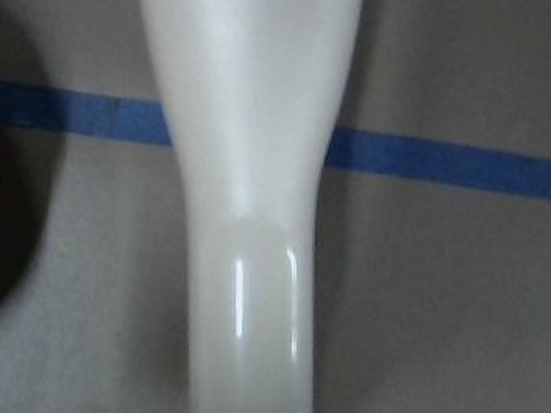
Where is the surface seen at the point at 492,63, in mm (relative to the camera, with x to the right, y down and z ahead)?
(51, -34, 178)

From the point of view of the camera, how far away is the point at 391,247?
0.591 ft

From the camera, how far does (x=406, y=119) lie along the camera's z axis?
0.176 metres

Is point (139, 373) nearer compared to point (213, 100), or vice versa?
point (213, 100)

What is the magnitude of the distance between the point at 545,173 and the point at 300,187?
8.3 cm

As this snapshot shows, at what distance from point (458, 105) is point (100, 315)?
100 millimetres

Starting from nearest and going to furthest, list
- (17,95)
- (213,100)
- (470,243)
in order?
(213,100), (17,95), (470,243)

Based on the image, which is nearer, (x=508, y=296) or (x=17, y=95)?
(x=17, y=95)

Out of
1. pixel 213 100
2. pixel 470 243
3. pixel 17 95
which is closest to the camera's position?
pixel 213 100

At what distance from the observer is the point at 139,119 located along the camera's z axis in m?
0.167

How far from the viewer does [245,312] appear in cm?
12.6

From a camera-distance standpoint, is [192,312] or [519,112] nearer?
[192,312]

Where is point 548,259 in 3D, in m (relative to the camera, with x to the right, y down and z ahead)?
(0.067, 0.013, 0.186)

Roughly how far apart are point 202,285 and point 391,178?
6.8 cm

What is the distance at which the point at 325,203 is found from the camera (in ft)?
0.578

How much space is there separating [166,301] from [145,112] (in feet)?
0.150

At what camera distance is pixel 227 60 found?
11.2 cm

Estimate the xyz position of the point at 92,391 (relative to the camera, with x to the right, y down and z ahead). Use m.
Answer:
(-0.045, 0.046, 0.174)

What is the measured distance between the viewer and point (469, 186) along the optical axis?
181 mm

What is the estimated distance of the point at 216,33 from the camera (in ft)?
0.364

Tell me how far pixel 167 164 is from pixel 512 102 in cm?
8.4

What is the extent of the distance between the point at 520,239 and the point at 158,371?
0.311 ft

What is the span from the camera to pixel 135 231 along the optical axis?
0.558 ft
